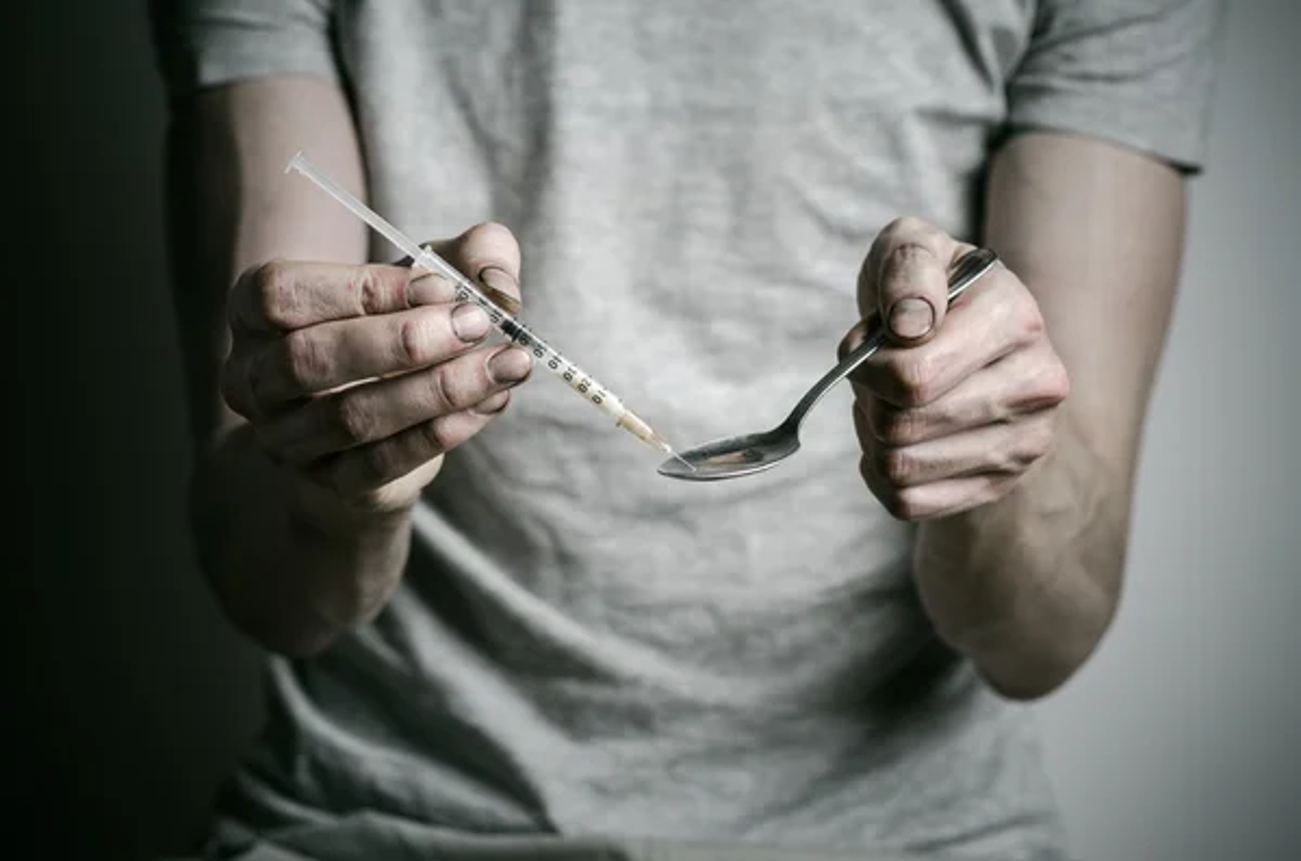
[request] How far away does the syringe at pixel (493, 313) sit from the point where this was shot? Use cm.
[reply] 63.8
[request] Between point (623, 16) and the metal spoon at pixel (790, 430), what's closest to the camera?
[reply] metal spoon at pixel (790, 430)
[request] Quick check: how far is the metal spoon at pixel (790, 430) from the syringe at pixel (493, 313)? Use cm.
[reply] 10.1
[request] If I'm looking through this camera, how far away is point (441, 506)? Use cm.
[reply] 81.8
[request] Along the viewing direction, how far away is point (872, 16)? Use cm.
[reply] 78.4
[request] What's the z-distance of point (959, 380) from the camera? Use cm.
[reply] 61.7
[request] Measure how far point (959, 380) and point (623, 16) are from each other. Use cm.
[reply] 24.3
